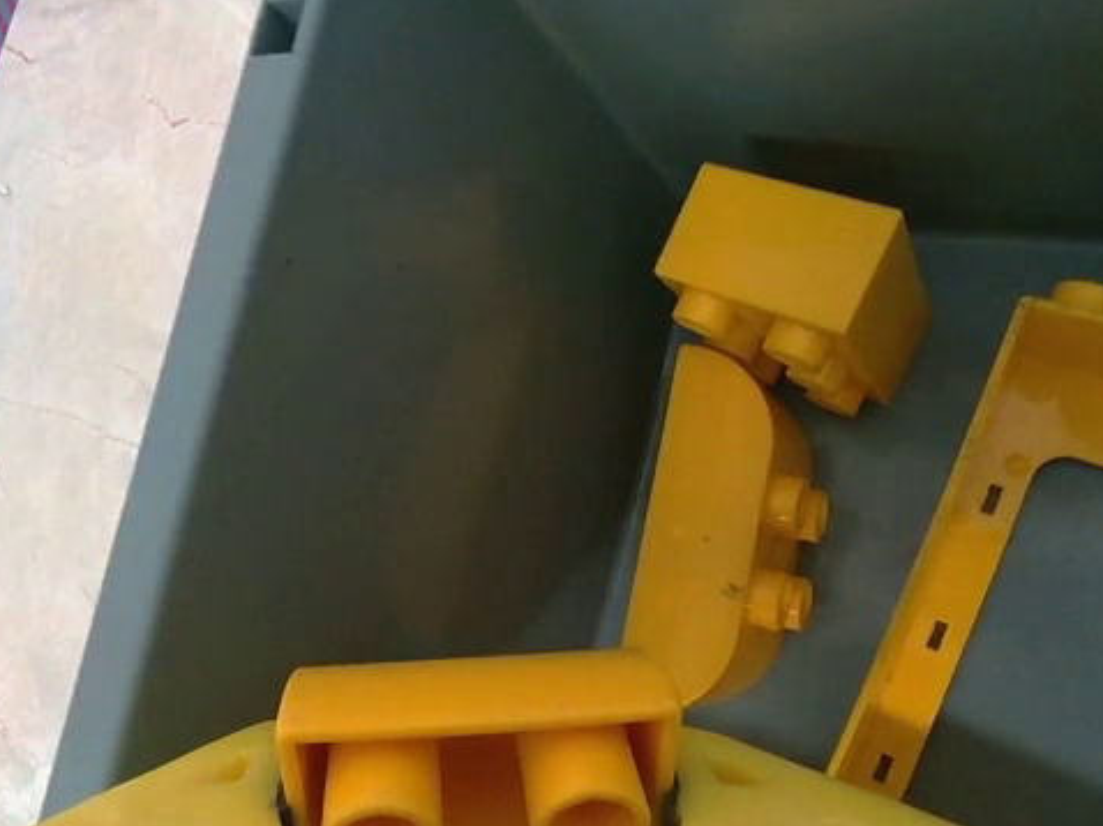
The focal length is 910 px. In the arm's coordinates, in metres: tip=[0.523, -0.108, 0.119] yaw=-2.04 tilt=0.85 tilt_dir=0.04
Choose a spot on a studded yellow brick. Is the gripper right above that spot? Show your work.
Studded yellow brick: at (478, 774)
Where the gripper would land: (716, 737)
Gap right in the image ≈ 0.009 m, after correcting for the viewing angle (in raw pixels, the point is left of the landing spot)
Gap up in the image ≈ 0.002 m
Image right, in the arm's axes = (cos(yaw), sin(yaw)) = (cos(-2.04), sin(-2.04)) = (-0.452, -0.892)
Image up, in the arm's axes = (-sin(yaw), cos(yaw)) = (0.892, -0.452)
Move = gap right * image right + gap up * image up = 0.009 * (-0.452, -0.892) + 0.002 * (0.892, -0.452) = (-0.002, -0.009) m
New position = tip + move = (0.523, -0.108) + (-0.002, -0.009) = (0.521, -0.117) m
Distance to move = sqrt((-0.002)^2 + (-0.009)^2) = 0.009 m
Lined up (within 0.02 m)? 0.009 < 0.02, so yes
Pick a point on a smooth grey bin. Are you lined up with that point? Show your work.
Smooth grey bin: at (421, 347)
Where the gripper would land: (716, 737)
Gap right in the image ≈ -0.015 m
Gap up in the image ≈ 0.054 m
Image right, in the arm's axes = (cos(yaw), sin(yaw)) = (cos(-2.04), sin(-2.04)) = (-0.452, -0.892)
Image up, in the arm's axes = (-sin(yaw), cos(yaw)) = (0.892, -0.452)
Move = gap right * image right + gap up * image up = -0.015 * (-0.452, -0.892) + 0.054 * (0.892, -0.452) = (0.055, -0.011) m
New position = tip + move = (0.523, -0.108) + (0.055, -0.011) = (0.578, -0.119) m
Distance to move = sqrt(0.055^2 + (-0.011)^2) = 0.056 m
Lined up (within 0.02 m)? 0.056 >= 0.02, so no
